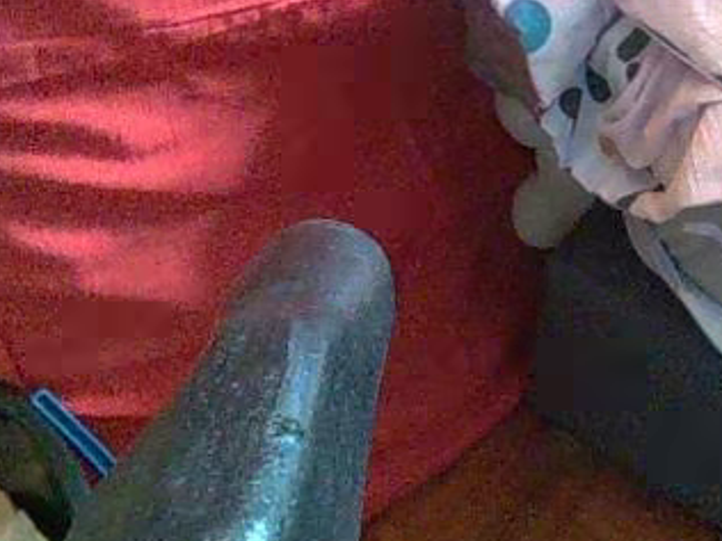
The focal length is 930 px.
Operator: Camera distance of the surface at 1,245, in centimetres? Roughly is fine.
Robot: Its depth is about 44 centimetres.
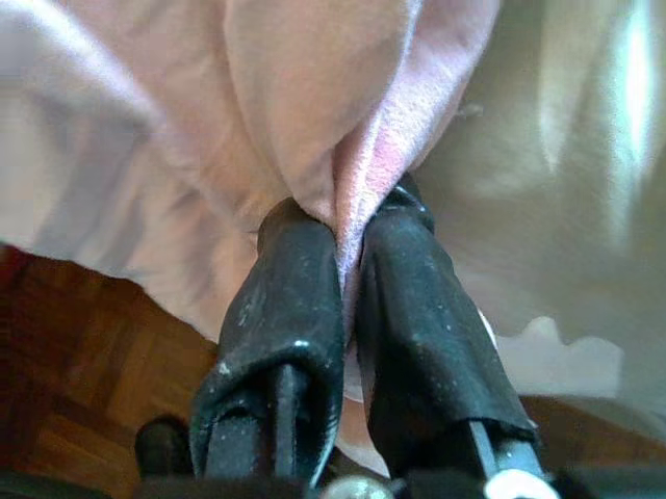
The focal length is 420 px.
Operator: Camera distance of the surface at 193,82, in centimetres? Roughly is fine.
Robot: Its depth is about 8 centimetres.
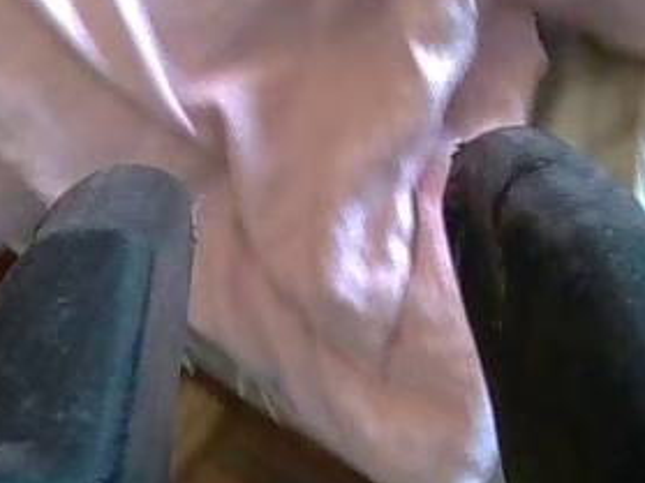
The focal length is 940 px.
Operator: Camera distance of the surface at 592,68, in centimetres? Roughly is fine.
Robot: Its depth is about 30 centimetres.
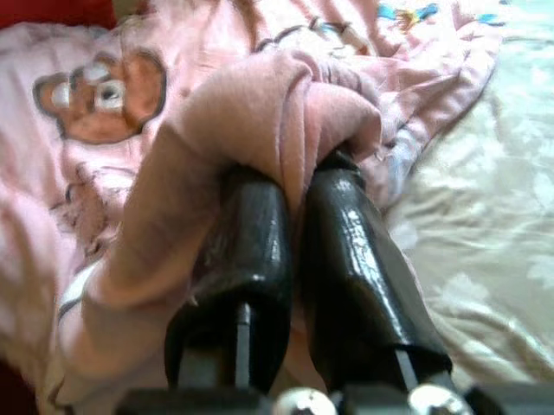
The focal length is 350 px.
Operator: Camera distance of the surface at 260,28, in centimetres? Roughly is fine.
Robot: Its depth is about 59 centimetres.
